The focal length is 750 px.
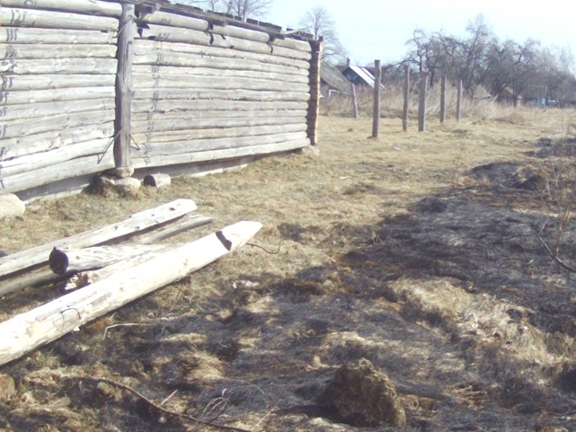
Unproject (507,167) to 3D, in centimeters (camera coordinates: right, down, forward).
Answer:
(424, -94, 1420)

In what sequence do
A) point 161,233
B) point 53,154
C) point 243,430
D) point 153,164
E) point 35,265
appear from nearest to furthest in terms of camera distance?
point 243,430 → point 35,265 → point 161,233 → point 53,154 → point 153,164

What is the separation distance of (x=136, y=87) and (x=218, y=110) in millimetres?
1992

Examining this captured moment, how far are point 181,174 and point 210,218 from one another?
142 inches

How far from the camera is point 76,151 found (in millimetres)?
9266

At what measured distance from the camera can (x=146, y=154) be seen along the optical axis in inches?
417

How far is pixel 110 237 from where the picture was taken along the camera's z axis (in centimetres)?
680

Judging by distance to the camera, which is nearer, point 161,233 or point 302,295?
point 302,295

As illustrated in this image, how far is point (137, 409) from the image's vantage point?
14.1 ft

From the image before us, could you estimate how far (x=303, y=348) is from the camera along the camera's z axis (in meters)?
5.10

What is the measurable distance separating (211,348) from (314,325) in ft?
2.59

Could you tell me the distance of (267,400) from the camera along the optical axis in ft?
14.0

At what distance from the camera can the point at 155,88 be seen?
34.9 ft

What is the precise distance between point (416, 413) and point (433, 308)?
1746mm

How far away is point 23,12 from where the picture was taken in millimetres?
8259

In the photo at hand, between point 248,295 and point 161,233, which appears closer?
point 248,295

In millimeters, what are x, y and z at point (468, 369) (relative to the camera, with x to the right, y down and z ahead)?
(1165, 992, 4785)

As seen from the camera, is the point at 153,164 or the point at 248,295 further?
the point at 153,164

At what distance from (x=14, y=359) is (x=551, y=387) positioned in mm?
3302

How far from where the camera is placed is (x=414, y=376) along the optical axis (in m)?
4.69

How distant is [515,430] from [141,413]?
80.0 inches

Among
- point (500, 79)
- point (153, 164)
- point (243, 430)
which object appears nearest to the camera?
point (243, 430)

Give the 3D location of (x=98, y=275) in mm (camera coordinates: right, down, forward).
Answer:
(-1391, 435, 5695)
